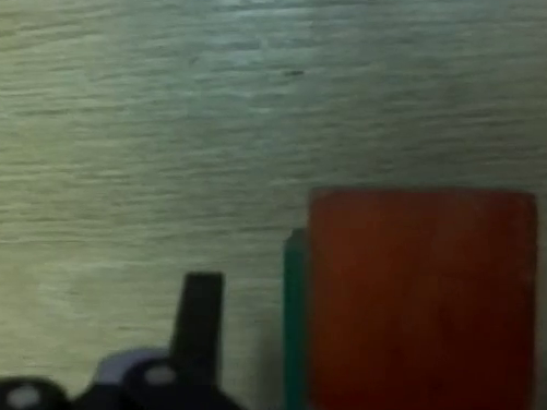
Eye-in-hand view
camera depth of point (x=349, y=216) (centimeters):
17.7
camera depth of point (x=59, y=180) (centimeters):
23.1
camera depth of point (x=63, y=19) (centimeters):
23.0
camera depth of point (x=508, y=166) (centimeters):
22.2
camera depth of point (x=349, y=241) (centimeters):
17.7
